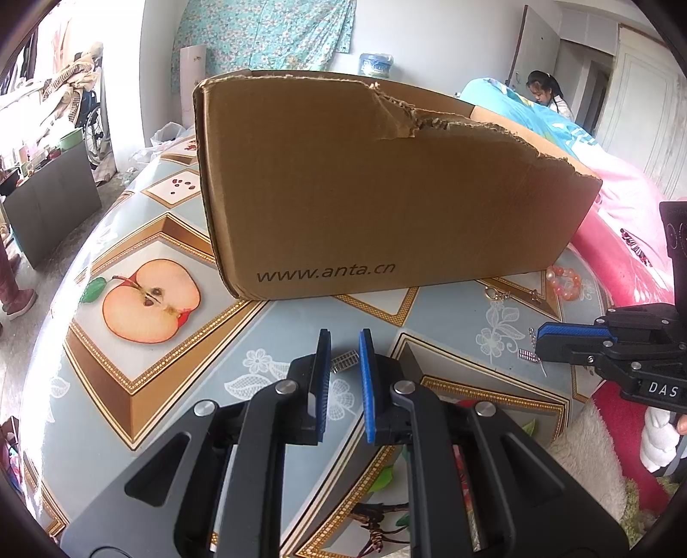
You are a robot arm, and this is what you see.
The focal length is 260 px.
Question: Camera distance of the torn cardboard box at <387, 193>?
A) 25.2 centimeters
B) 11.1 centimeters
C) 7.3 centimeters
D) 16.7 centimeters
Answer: B

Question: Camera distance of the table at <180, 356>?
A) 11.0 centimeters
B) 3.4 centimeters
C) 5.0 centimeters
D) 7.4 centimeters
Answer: A

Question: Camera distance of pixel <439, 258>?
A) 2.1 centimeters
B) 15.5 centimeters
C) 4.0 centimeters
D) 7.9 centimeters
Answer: B

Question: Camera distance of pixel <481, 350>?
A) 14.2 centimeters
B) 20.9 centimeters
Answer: A

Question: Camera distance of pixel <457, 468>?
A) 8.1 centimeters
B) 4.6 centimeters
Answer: B

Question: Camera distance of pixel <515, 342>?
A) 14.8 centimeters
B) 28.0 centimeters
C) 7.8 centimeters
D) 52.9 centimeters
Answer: A

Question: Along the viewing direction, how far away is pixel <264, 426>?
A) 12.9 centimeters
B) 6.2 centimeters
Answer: B

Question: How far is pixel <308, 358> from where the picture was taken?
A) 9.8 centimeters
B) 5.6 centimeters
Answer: A

